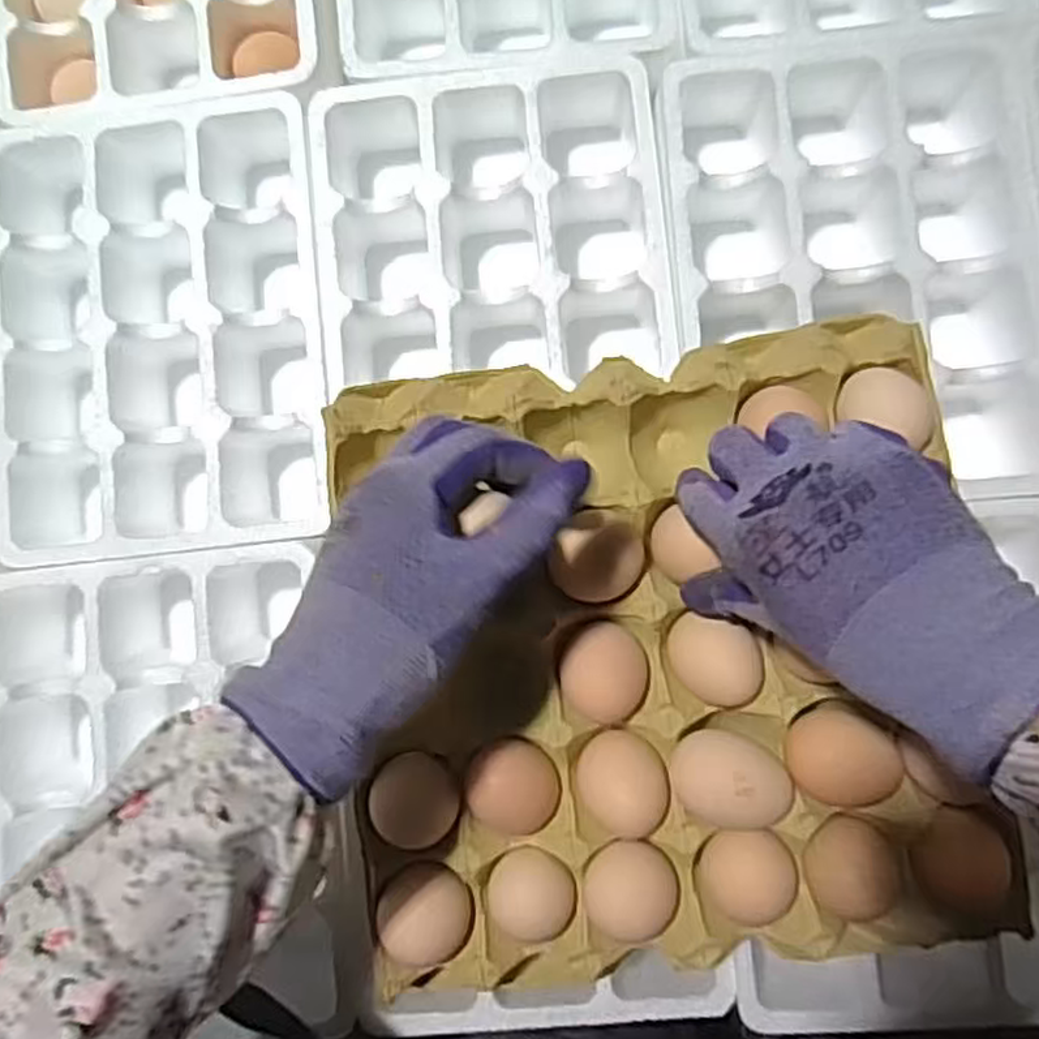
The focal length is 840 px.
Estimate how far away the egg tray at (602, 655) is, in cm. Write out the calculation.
Opposite edges: (366, 912), (1017, 837)
Real size ≈ 30.7 cm
Size in the image = √((1017 − 366)² + (912 − 837)²) = 655 px
Depth = focal length × real size / size in the image = 840 × 30.7 / 655 = 39.4 cm
